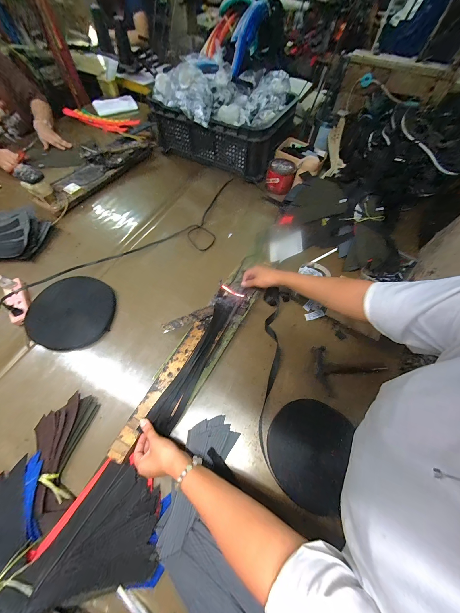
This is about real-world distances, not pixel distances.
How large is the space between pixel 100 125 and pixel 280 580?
5.342 ft

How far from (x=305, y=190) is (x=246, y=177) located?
265mm

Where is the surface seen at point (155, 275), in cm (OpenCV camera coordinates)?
(-21.7, -9.1, 64.1)

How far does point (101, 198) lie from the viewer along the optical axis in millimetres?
848

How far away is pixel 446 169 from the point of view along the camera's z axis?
26.74 inches

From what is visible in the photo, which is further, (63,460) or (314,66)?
(314,66)

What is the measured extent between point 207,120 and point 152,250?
0.52m

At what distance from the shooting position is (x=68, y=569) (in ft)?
1.12

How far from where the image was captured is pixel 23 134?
111.6cm

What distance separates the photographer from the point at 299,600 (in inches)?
7.60

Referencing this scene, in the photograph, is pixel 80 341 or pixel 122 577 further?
pixel 80 341

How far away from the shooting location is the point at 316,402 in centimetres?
52.2

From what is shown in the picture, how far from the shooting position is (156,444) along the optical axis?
402 millimetres

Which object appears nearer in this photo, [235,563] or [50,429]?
[235,563]

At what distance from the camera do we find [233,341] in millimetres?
575

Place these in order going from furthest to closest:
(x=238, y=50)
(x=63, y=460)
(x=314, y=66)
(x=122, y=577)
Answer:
1. (x=314, y=66)
2. (x=238, y=50)
3. (x=63, y=460)
4. (x=122, y=577)

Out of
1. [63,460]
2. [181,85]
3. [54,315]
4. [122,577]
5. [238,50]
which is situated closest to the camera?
[122,577]

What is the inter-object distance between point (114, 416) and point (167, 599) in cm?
32.0

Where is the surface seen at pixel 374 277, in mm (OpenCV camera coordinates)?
(454, -90, 690)

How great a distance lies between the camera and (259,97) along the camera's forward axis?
0.85m

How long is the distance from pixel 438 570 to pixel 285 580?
0.451 ft

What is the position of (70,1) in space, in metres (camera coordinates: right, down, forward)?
(-0.992, -1.905, 1.372)

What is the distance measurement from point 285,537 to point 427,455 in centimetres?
18.5
